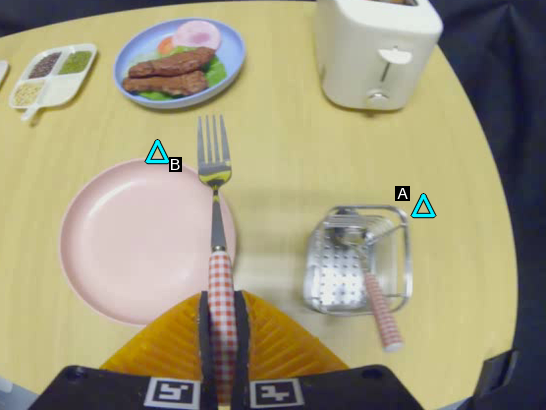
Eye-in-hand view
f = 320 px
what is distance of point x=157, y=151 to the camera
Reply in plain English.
Depth: 0.378 m.
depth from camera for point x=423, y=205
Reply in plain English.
The camera is 0.360 m from point x=423, y=205.
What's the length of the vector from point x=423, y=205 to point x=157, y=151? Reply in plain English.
Somewhere around 0.342 m.
